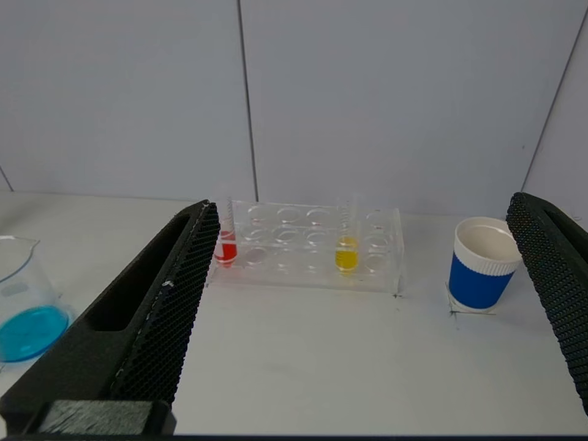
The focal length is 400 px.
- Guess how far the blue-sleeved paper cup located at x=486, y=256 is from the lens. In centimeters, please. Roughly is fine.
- Approximately 44 cm
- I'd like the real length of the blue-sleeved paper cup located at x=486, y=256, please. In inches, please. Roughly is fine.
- Approximately 4 in
